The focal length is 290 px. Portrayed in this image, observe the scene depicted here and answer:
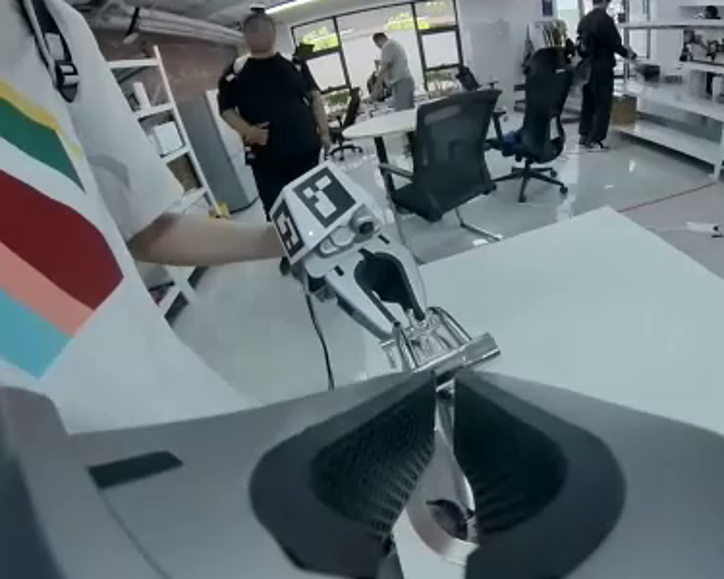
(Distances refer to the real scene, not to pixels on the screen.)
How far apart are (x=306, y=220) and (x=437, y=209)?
4.058 feet

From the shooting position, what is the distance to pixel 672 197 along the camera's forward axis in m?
1.417

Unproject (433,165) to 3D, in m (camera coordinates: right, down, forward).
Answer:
(0.327, -0.598, 1.291)

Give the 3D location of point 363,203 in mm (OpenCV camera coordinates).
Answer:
(0, -99, 337)

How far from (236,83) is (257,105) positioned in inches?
7.56

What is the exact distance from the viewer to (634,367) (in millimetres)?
286

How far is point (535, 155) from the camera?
171.2 cm

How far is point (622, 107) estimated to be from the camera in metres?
2.226

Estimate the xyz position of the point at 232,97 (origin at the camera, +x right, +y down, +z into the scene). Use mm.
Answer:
(-836, -1077, 1517)

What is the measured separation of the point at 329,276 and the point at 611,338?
1.311 ft

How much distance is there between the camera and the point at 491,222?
6.556ft

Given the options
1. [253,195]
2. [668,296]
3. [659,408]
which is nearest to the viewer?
[659,408]

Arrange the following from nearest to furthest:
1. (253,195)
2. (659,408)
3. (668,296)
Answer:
1. (659,408)
2. (668,296)
3. (253,195)

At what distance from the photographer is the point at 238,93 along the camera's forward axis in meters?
1.500

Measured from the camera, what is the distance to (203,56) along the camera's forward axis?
3357mm

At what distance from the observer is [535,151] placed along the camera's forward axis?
169.1 cm

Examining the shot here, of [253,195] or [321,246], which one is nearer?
[321,246]

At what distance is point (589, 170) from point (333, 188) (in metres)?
2.960

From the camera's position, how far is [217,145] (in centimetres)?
328.6

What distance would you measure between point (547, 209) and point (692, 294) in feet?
6.330

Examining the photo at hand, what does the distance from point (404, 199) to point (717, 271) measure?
1.980 metres

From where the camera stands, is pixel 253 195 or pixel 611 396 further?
pixel 253 195

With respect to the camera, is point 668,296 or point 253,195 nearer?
point 668,296
